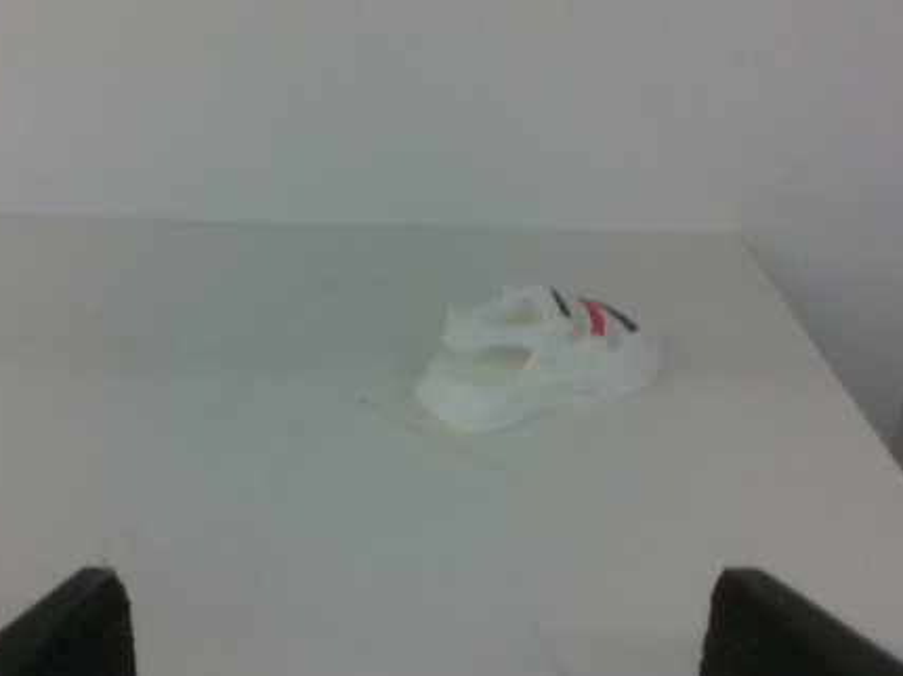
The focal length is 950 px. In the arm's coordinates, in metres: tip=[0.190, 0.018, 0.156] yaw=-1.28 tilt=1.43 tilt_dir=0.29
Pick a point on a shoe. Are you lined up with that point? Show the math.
Shoe: pixel (538, 360)
Where the gripper would land if lowered straight down: below the image
Gap right in the image ≈ 0.065 m
Gap up in the image ≈ 0.295 m
Image right, in the arm's axes = (cos(yaw), sin(yaw)) = (cos(-1.28), sin(-1.28)) = (0.287, -0.958)
Image up, in the arm's axes = (-sin(yaw), cos(yaw)) = (0.958, 0.287)
Move = gap right · image right + gap up · image up = 0.065 · (0.287, -0.958) + 0.295 · (0.958, 0.287) = (0.301, 0.022) m
Goal = tip + move = (0.190, 0.018) + (0.301, 0.022) = (0.491, 0.040) m
Length of the move = √(0.301² + 0.022²) = 0.302 m
Lined up (within 0.02 m)? 0.302 ≥ 0.02, so no
